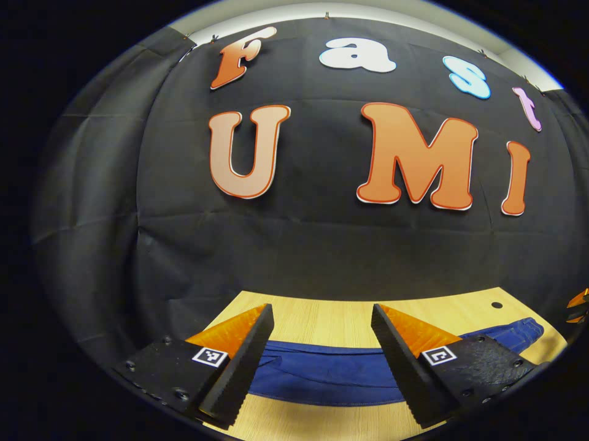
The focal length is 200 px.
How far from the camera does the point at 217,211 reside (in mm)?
186

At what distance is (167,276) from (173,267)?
0.63 inches

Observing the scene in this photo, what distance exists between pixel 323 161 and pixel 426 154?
0.252ft

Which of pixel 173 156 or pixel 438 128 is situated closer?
pixel 438 128

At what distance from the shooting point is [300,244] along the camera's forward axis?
0.168m

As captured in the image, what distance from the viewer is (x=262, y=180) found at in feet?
0.501

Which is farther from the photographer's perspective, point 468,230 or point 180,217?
point 180,217

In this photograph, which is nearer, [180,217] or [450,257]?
[450,257]

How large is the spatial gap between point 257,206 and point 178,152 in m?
0.114

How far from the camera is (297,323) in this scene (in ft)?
0.519

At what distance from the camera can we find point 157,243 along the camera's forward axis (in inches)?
7.18

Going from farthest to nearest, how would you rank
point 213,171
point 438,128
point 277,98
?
point 213,171, point 277,98, point 438,128

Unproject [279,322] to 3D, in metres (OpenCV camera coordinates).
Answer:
(-0.017, 0.107, 0.159)

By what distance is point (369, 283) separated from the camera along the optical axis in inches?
6.54

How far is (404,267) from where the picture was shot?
15.1cm

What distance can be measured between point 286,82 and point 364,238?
0.164 meters

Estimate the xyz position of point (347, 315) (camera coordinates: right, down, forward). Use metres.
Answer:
(0.048, 0.105, 0.164)

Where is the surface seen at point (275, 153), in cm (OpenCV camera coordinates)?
(-1.5, -5.8, 14.3)

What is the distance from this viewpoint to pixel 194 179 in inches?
7.13

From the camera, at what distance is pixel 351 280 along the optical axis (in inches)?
6.65

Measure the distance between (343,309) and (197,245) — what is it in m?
0.171

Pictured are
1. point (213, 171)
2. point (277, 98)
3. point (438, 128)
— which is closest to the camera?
point (438, 128)

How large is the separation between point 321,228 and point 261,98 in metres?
0.138
